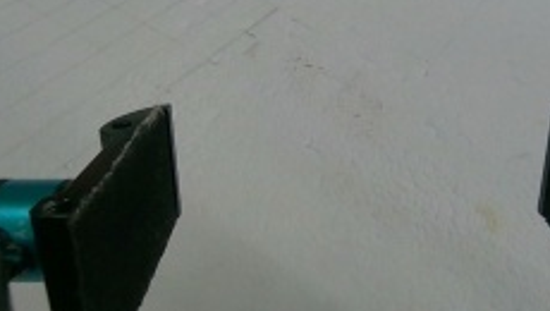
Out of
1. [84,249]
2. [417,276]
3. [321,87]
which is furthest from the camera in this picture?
[321,87]

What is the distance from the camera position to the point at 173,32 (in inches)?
9.04

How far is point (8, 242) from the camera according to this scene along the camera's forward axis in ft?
0.247

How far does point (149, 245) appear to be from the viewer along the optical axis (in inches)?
3.65

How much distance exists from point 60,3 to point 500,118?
20.1 centimetres

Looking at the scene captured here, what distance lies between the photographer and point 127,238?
3.31 inches

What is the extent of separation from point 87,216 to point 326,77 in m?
0.153

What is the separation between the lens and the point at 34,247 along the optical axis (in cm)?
7.4

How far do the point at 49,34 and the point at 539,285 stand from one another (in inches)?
8.39

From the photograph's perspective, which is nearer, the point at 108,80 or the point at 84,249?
the point at 84,249

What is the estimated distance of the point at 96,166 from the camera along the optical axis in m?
0.081

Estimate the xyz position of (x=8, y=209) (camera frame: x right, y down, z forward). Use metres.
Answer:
(-0.038, 0.008, 0.077)

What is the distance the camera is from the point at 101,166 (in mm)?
81

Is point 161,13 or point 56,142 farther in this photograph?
point 161,13

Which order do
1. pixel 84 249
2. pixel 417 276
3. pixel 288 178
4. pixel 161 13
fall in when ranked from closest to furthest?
pixel 84 249 → pixel 417 276 → pixel 288 178 → pixel 161 13

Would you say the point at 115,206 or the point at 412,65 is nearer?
the point at 115,206

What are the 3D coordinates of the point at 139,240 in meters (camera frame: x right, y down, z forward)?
(-0.022, 0.014, 0.088)

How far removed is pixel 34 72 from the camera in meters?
0.213

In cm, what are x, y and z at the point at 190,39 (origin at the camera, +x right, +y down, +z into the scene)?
(-3.7, -5.1, 22.6)

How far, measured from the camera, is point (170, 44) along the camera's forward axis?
224 mm

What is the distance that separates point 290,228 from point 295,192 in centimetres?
1.4
